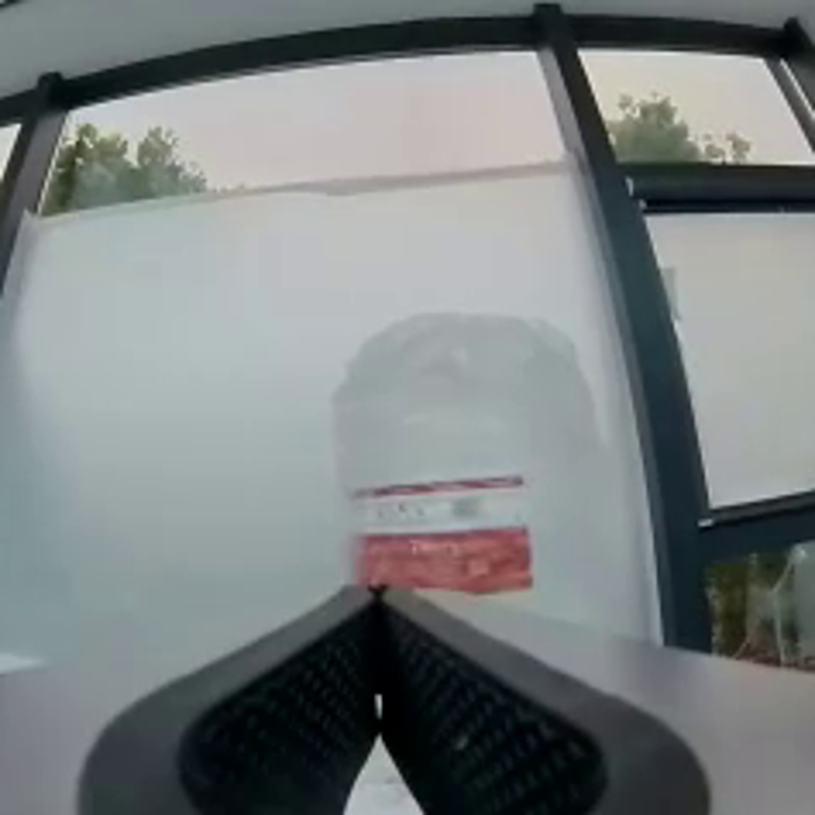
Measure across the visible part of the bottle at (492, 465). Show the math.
Physical size: about 26.3 cm
Endpoints: (338, 465), (610, 465)
Size in the image = 610 - 338 = 272 px
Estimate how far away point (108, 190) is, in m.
1.448
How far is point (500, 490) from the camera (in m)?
0.428
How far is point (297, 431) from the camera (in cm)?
111.4
